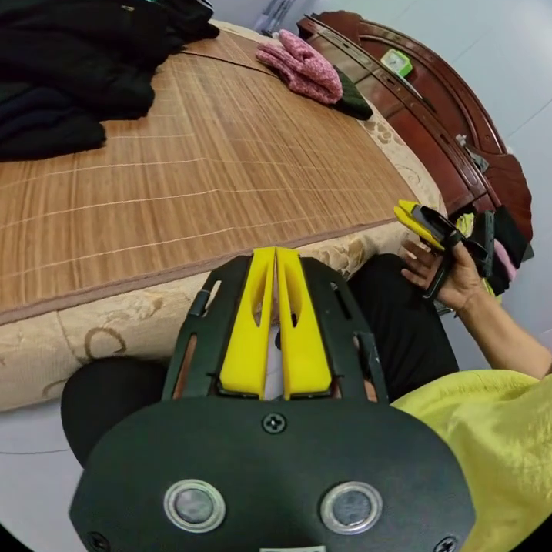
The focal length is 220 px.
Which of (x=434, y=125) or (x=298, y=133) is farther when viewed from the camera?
(x=434, y=125)

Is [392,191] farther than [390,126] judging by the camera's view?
No

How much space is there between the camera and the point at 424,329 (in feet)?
1.05

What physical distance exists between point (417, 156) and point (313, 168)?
0.76 metres

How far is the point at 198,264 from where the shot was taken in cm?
22.4

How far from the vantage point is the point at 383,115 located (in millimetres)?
824

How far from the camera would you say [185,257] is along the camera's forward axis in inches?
8.64

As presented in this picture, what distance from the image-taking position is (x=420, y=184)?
74.5 cm

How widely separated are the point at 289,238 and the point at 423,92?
1.24 meters

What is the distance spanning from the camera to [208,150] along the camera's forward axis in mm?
289

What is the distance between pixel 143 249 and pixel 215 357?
0.18 m

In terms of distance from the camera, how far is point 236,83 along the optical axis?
422 mm

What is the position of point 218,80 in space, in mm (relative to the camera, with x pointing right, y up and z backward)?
(-144, 479, -388)

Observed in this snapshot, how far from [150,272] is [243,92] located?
19.92 inches

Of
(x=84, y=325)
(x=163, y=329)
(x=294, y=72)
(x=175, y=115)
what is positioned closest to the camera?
(x=84, y=325)

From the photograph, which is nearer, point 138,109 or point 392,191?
point 138,109

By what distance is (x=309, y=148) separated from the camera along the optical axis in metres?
0.45

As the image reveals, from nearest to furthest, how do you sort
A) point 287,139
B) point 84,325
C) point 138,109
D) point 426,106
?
point 84,325
point 138,109
point 287,139
point 426,106

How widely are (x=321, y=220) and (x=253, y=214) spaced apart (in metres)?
0.13

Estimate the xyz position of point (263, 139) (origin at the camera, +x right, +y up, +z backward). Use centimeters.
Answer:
(-2.4, 26.5, -37.2)

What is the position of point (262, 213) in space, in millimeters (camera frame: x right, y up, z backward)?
(-18, 87, -296)

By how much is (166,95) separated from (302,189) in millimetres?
327

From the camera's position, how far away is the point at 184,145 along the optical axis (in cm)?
27.0
